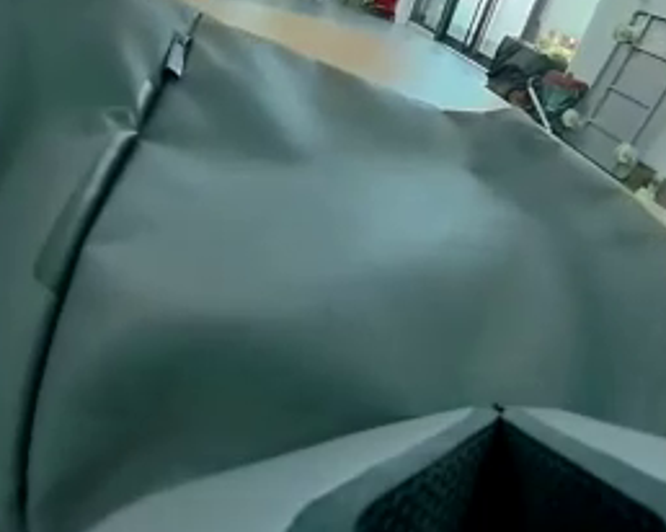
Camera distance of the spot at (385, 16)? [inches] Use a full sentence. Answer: From the lens, the spot at (385, 16) is about 195.9 inches away.
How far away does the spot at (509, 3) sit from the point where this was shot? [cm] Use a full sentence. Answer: The distance between the lens and the spot at (509, 3) is 324.8 centimeters.
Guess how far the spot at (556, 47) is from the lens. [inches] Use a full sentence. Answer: From the lens, the spot at (556, 47) is about 107.6 inches away.
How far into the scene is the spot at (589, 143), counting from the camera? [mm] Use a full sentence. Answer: The camera is separated from the spot at (589, 143) by 2152 millimeters.
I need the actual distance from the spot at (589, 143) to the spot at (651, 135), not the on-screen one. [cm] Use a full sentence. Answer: Taking depth into account, the spot at (589, 143) and the spot at (651, 135) are 45.1 centimeters apart.
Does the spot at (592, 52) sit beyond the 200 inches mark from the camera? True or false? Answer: false
